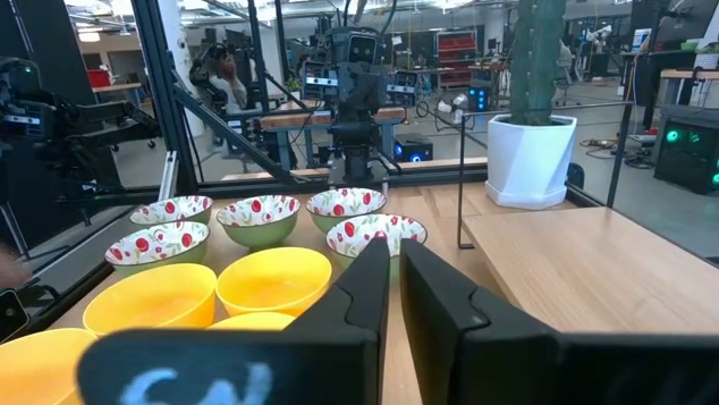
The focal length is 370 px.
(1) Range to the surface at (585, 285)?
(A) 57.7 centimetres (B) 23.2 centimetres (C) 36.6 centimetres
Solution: (C) 36.6 centimetres
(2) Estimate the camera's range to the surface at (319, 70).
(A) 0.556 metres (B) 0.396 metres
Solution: (A) 0.556 metres
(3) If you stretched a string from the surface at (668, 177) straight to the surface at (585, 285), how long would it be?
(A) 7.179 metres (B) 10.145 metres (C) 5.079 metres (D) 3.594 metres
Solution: (D) 3.594 metres
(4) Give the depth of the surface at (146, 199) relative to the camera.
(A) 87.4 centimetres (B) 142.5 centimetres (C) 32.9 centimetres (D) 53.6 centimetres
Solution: (A) 87.4 centimetres
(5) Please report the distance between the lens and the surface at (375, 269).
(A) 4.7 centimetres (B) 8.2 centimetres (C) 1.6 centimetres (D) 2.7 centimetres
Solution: (B) 8.2 centimetres
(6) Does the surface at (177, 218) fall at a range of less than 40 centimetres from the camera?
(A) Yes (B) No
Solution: (B) No
